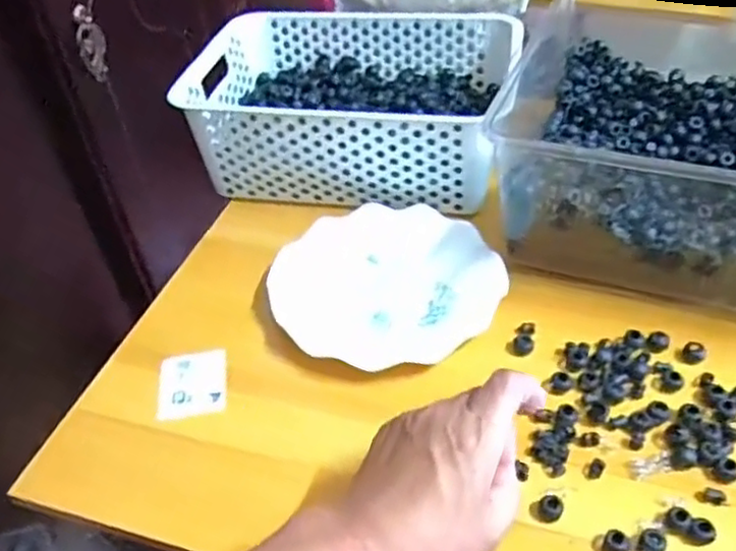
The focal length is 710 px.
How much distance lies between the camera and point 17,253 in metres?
0.85

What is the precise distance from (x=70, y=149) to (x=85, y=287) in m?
0.18

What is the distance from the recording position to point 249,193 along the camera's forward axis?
68.9 centimetres

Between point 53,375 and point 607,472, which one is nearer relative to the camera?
point 607,472

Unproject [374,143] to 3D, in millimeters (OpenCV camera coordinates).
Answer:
(5, -115, 615)

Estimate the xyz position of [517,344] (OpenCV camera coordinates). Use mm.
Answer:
(114, 52, 536)

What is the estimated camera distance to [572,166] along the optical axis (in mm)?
583

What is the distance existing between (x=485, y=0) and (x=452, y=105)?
440 mm

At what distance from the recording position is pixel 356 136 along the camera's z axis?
0.61 metres

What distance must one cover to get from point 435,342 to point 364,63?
0.37 metres

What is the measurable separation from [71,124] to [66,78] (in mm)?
57

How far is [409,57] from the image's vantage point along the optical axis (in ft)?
2.48

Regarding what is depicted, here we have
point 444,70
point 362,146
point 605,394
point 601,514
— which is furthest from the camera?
point 444,70

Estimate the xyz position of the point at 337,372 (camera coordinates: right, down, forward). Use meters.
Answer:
(-0.023, 0.074, 0.535)

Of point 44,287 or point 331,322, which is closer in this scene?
point 331,322

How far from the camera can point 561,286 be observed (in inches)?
22.98

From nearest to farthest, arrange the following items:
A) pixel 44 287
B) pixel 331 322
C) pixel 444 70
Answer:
1. pixel 331 322
2. pixel 444 70
3. pixel 44 287

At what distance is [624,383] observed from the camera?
0.50 metres

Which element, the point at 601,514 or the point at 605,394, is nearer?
the point at 601,514

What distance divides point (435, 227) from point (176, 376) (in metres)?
0.26

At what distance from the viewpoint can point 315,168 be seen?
0.65 metres

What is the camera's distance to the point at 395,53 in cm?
75.8

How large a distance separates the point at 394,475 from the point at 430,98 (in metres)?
0.45
